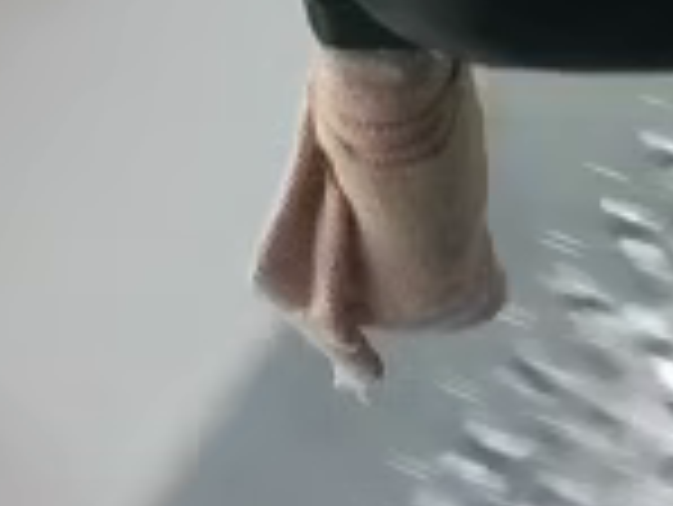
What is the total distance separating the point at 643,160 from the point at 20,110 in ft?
0.571

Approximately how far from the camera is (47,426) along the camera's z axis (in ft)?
1.125

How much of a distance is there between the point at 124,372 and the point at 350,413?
0.061m

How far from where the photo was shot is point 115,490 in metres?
0.328

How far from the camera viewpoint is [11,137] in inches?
15.20

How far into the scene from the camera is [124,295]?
35.1 centimetres

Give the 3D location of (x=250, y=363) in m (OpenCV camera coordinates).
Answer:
(-0.019, 0.026, 0.329)

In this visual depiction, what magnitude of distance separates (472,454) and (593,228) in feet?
0.187

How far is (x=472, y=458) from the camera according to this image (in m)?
0.294

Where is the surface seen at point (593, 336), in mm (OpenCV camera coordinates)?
(55, 18, 294)

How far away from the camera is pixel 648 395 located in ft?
0.930

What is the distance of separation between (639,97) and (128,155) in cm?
13.4

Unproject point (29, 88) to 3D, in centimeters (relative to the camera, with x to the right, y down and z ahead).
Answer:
(-8.1, -4.5, 39.1)

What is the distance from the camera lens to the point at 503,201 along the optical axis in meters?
0.316

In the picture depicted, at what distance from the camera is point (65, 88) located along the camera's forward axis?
38.6 cm

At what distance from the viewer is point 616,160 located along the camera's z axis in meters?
0.308
